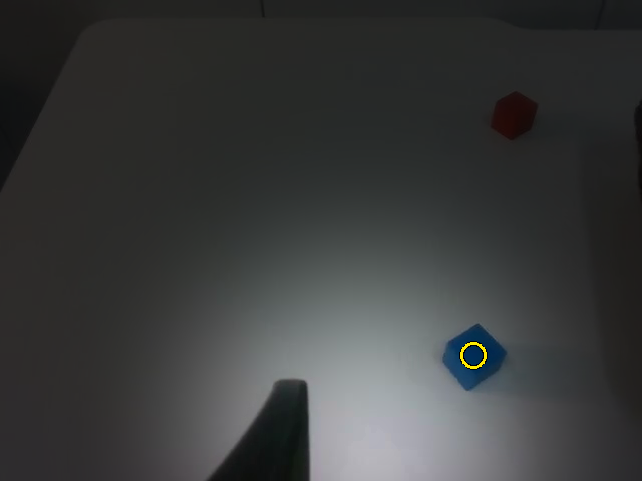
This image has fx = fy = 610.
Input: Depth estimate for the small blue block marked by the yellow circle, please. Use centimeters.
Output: Roughly 41.6 centimetres.
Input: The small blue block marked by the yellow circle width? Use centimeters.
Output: Roughly 3.8 centimetres.
